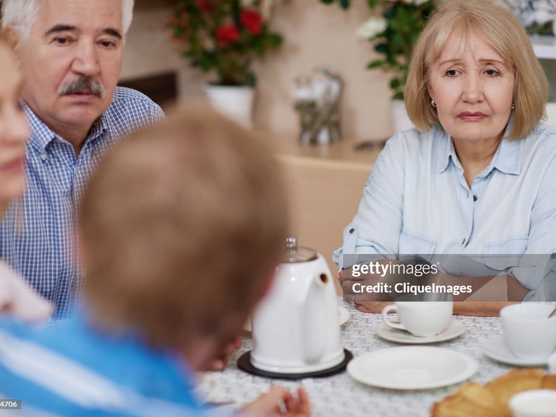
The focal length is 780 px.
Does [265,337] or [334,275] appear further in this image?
[334,275]

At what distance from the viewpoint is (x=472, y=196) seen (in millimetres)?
1732

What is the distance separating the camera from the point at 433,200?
1.76 meters

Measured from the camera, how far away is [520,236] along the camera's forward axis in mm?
1648

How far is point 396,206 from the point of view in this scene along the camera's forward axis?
177cm

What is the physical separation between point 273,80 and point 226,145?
294cm

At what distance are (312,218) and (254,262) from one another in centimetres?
230

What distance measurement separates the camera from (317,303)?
1.09 meters

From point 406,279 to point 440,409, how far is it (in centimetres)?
73

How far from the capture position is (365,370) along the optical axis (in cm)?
110

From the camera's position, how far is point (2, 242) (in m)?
1.50

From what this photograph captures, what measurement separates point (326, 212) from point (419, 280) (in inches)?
49.3

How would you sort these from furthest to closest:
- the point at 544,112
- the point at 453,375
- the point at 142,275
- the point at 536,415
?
the point at 544,112 > the point at 453,375 > the point at 536,415 > the point at 142,275

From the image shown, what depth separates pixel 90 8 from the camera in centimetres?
162

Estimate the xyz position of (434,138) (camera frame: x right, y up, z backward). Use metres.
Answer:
(0.37, 0.17, -1.84)

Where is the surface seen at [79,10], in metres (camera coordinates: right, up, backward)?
(-0.41, 0.41, -1.61)

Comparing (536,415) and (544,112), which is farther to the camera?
(544,112)

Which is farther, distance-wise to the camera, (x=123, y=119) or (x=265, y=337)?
(x=123, y=119)

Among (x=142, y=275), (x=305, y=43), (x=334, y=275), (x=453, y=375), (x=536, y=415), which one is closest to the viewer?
(x=142, y=275)

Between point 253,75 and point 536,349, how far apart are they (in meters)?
2.58

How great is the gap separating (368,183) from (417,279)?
277 mm

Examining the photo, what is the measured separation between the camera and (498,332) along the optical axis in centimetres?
125

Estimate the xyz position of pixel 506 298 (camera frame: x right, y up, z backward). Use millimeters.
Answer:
(458, -180, -1560)
